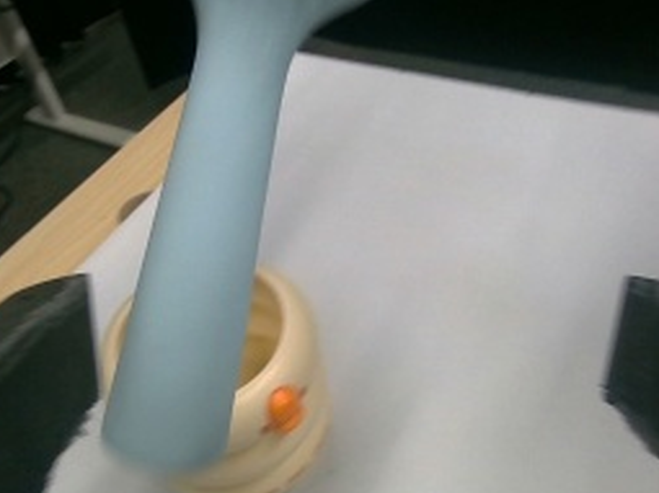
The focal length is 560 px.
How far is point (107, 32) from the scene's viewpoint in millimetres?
2272

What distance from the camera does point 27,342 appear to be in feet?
0.222

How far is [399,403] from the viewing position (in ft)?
1.075

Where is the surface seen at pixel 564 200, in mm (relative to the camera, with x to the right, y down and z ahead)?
(177, -35, 434)

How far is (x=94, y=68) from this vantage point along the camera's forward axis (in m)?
2.073

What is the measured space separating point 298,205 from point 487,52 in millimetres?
336

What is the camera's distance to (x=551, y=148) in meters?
0.475

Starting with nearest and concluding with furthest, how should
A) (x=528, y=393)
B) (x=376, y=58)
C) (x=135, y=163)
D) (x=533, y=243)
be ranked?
(x=528, y=393), (x=533, y=243), (x=135, y=163), (x=376, y=58)

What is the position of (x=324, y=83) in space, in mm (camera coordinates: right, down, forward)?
(-6, -165, 573)

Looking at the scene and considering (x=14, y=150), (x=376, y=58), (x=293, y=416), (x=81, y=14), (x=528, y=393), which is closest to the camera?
(x=293, y=416)

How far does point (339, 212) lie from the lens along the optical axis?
44.2 cm

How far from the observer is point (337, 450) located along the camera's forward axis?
12.21 inches

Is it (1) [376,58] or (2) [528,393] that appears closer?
(2) [528,393]

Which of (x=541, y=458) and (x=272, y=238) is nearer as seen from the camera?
(x=541, y=458)

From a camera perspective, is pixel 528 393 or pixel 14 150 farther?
pixel 14 150

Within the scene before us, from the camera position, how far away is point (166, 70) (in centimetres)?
156.0

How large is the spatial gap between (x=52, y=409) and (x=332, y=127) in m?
0.469

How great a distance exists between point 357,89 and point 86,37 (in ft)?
6.768

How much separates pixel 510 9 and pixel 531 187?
0.259 metres

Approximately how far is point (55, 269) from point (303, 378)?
301 millimetres

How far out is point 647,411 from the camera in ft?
0.287

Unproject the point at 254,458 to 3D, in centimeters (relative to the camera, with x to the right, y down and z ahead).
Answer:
(-3.4, 9.6, 25.0)

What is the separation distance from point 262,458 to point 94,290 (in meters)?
0.219
